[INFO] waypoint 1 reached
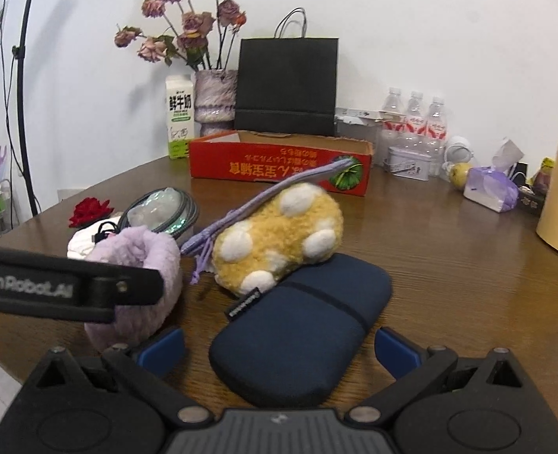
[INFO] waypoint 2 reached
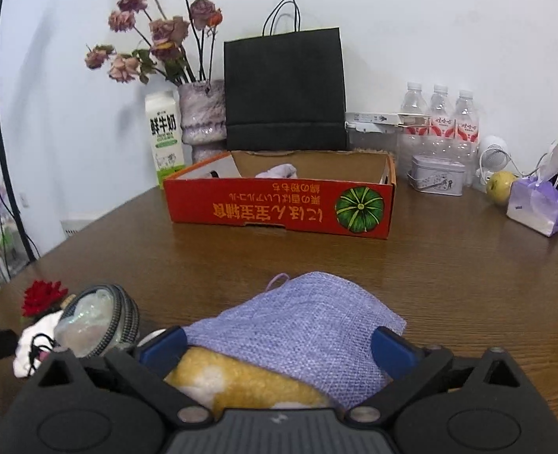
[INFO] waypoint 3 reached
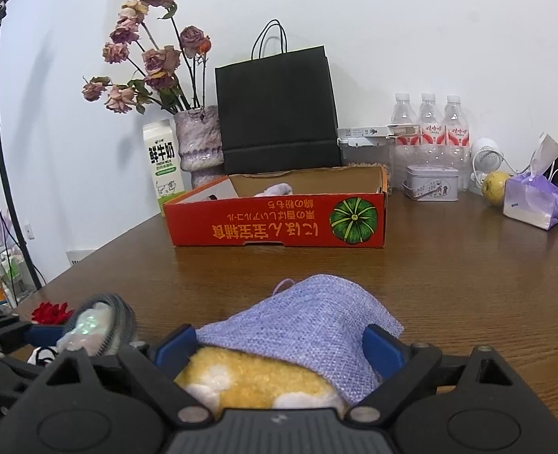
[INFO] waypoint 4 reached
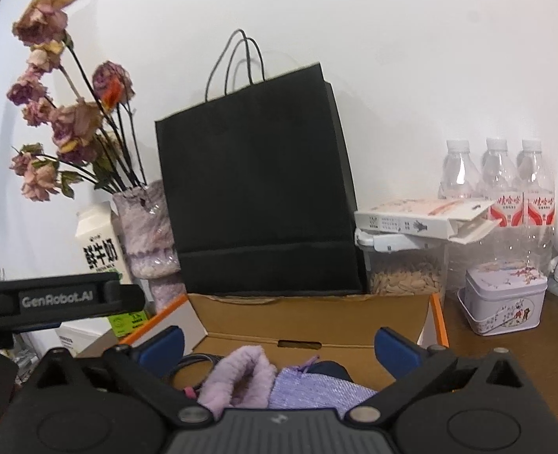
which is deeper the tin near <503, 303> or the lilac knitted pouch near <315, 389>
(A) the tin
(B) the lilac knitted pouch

(A) the tin

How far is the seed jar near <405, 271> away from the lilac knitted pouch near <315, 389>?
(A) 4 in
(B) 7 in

(B) 7 in

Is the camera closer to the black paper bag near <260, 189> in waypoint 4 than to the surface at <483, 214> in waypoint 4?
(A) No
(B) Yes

(A) No

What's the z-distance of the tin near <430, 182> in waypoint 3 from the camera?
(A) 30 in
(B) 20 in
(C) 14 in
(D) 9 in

(B) 20 in

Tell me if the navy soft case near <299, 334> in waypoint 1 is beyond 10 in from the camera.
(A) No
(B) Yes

(A) No

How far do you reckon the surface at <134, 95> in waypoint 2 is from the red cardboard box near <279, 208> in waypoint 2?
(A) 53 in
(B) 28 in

(B) 28 in

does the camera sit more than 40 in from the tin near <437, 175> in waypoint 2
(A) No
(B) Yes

(A) No

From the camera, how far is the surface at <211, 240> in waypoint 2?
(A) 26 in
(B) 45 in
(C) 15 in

(C) 15 in

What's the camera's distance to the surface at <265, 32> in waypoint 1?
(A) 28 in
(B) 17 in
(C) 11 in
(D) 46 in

(A) 28 in

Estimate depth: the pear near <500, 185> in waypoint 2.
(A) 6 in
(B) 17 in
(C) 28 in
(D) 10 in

(B) 17 in

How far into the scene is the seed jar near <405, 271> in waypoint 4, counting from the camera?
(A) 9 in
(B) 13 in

(B) 13 in

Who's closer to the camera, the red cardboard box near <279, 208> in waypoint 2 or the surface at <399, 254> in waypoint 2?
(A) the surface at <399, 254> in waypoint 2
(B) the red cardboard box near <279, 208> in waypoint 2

(A) the surface at <399, 254> in waypoint 2

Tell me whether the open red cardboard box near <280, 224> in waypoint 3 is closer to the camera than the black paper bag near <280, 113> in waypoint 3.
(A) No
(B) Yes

(B) Yes

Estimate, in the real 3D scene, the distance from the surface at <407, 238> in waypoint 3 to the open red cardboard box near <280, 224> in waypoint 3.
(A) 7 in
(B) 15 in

(A) 7 in

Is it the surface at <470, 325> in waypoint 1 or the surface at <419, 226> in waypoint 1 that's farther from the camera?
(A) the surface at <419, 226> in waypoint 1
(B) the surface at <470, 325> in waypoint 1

(A) the surface at <419, 226> in waypoint 1

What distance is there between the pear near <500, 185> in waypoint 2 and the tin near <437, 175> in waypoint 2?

5 in

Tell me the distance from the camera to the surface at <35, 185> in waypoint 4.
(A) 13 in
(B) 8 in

(A) 13 in

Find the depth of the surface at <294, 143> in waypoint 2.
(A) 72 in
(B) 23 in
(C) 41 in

(B) 23 in

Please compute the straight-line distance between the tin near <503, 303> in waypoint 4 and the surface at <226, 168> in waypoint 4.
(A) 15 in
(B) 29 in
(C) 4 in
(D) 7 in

(A) 15 in

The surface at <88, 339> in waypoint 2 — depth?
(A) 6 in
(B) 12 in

(A) 6 in

